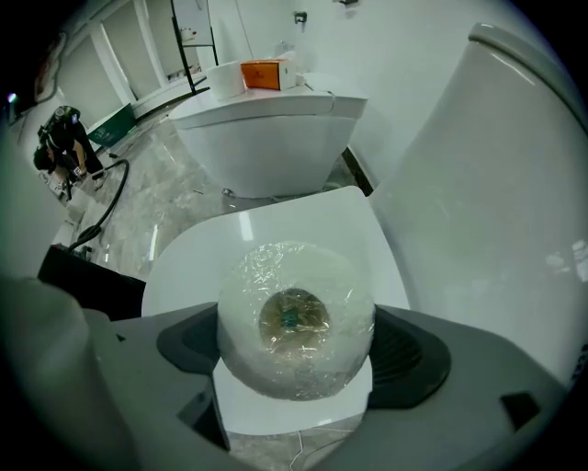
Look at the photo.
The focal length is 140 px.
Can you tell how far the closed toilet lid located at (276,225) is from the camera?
Approx. 20.5 cm.
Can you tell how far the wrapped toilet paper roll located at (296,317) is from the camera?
Approx. 6.8 cm.
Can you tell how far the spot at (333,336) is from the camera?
Approx. 6.1 cm.
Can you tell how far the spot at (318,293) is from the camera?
Approx. 6.6 cm.
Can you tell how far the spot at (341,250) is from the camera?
Approx. 18.9 cm.
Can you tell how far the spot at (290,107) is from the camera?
Approx. 30.8 cm.
